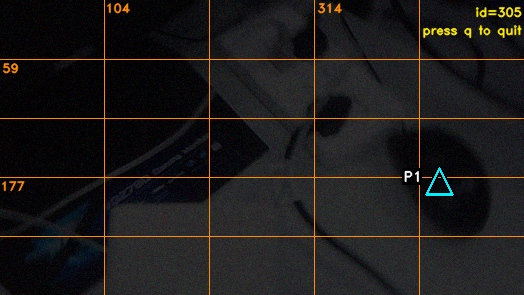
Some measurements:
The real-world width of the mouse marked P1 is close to 6.2 cm.
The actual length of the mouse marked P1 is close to 9.8 cm.
